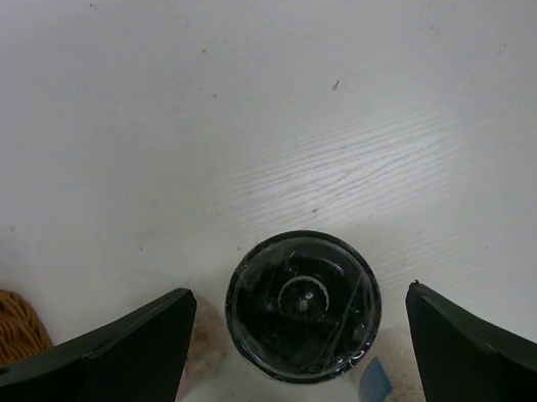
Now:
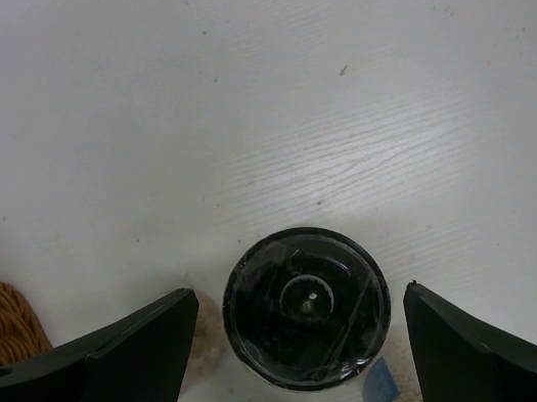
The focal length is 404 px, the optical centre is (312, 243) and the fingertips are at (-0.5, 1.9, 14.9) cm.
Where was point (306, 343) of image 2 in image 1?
[303, 338]
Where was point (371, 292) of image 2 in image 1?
[363, 290]
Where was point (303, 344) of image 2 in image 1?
[300, 339]
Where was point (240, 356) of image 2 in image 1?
[242, 352]
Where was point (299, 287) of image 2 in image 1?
[296, 288]
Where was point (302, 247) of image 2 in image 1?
[298, 248]
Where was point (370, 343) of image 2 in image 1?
[363, 337]
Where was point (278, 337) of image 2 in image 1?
[277, 333]
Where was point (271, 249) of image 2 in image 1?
[269, 251]
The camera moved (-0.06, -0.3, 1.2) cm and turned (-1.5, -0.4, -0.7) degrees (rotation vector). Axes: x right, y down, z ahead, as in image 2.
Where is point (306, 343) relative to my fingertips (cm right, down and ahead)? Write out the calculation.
In image 1: (303, 338)
Lens distortion: small
Without the rotation = (303, 338) rotated by (1.5, 0.4, 0.7) degrees = (305, 327)
Disparity in y = 327 - 343 = -16 px
Pixels from centre = 327 - 243 = 84 px
Depth = (focal length * move down - pixels from centre * move ahead) / disparity = (404 * (-0.3) - 84 * 1.2) / (-16) = (-121.2 - 100.8) / (-16) = -222 / (-16) = 13.9 cm
Right of the camera = (x - centre x) * depth / focal length = (306 - 312) * 13.9 / 404 = -0.2 cm
Down from the camera = (y - centre y) * depth / focal length = (343 - 243) * 13.9 / 404 = 3.4 cm
From the fingertips = (right, down, depth) - fingertips = (-0.2, 3.4, 13.9) - (-0.5, 1.9, 14.9) = (0.3, 1.5, -1.0) cm
If I closed now, would that point be between the fingertips? yes
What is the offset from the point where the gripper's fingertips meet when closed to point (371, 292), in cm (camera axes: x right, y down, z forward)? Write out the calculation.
In image 1: (363, 290)
Lens distortion: small
Without the rotation = (363, 290) rotated by (1.5, 0.4, 0.7) degrees = (365, 280)
Disparity in y = 280 - 292 = -12 px
Pixels from centre = 280 - 243 = 37 px
Depth = (focal length * move down - pixels from centre * move ahead) / disparity = (404 * (-0.3) - 37 * 1.2) / (-12) = (-121.2 - 44.4) / (-12) = -165.6 / (-12) = 13.8 cm
Right of the camera = (x - centre x) * depth / focal length = (371 - 312) * 13.8 / 404 = 2.0 cm
Down from the camera = (y - centre y) * depth / focal length = (292 - 243) * 13.8 / 404 = 1.7 cm
From the fingertips = (right, down, depth) - fingertips = (2.0, 1.7, 13.8) - (-0.5, 1.9, 14.9) = (2.5, -0.2, -1.1) cm
If I closed now, would that point be between the fingertips? maybe
